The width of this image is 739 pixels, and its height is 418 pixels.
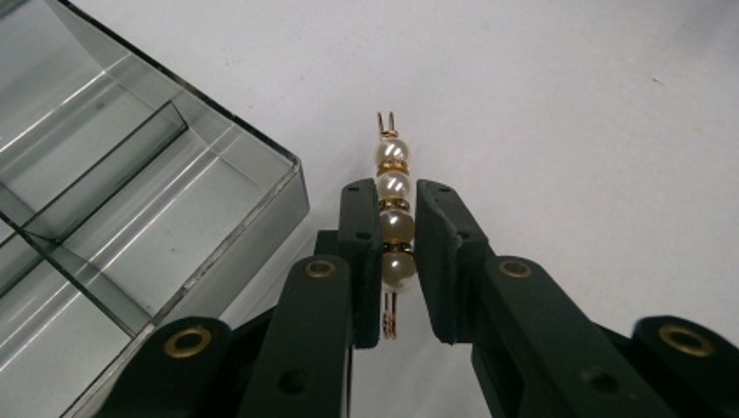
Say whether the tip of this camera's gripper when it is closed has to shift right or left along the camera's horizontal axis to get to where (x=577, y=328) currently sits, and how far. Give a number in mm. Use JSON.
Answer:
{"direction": "right", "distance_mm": 22}

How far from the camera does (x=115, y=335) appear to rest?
0.406 feet

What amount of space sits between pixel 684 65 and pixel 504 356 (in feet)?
0.631

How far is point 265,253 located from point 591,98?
0.507 feet

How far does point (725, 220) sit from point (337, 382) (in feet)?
0.578

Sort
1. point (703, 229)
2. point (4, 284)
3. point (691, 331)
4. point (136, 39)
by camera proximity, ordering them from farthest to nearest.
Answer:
1. point (136, 39)
2. point (703, 229)
3. point (4, 284)
4. point (691, 331)

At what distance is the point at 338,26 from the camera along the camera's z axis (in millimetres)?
178

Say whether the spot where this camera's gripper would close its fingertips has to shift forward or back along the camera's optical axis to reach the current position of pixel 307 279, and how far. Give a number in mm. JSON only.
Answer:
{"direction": "back", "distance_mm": 41}

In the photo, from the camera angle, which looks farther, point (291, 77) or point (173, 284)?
point (291, 77)

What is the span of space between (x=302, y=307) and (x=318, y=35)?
0.148 m

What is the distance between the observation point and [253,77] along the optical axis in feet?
0.541

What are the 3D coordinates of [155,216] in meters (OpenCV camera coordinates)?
(-0.079, 0.003, 0.138)

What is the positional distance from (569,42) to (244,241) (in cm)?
17.5

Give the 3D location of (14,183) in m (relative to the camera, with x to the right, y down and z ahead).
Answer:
(-0.135, -0.010, 0.143)

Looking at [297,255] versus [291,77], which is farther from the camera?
[291,77]

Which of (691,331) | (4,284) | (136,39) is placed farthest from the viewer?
(136,39)

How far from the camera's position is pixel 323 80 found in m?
0.166

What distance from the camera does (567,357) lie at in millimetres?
53

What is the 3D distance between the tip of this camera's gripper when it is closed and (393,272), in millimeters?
20

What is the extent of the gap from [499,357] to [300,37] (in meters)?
0.160

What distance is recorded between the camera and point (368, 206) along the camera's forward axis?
0.317 ft

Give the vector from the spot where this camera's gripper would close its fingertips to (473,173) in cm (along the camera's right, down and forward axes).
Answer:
(3.2, -1.6, 4.0)

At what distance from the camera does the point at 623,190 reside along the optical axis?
0.151 metres

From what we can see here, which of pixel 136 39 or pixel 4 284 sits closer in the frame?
pixel 4 284

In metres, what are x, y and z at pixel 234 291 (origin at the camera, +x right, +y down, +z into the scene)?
(-0.042, 0.026, 0.118)

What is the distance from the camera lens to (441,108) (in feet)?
0.533

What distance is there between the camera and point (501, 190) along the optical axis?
14.9 centimetres
